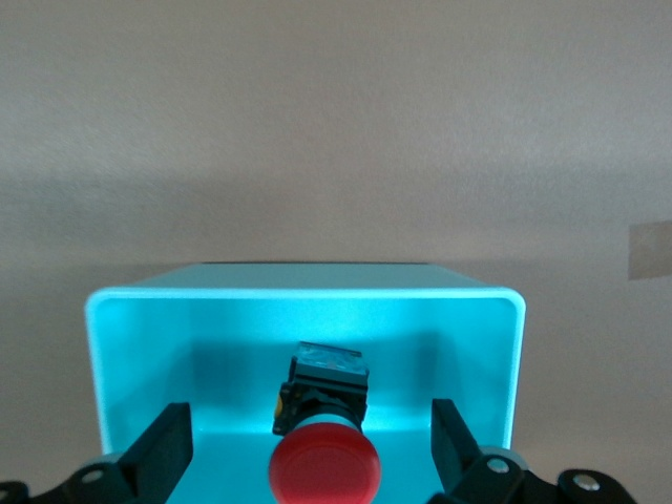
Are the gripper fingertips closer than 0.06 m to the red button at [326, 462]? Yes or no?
yes
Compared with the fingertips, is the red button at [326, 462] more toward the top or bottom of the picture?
bottom
